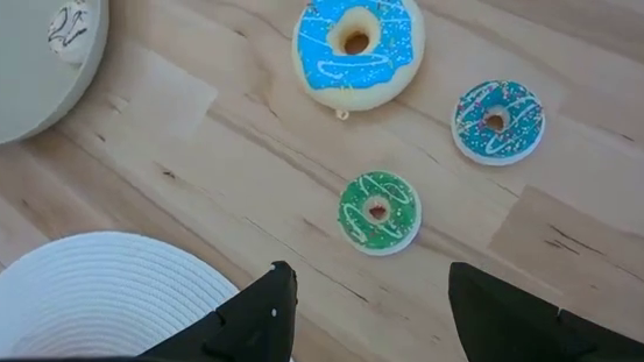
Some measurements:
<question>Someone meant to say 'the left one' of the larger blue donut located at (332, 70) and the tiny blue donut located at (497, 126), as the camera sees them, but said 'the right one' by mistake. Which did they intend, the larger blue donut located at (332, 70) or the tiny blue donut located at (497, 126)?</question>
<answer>The larger blue donut.</answer>
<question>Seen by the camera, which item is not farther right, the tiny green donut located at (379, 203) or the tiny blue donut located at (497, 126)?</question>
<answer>The tiny green donut.</answer>
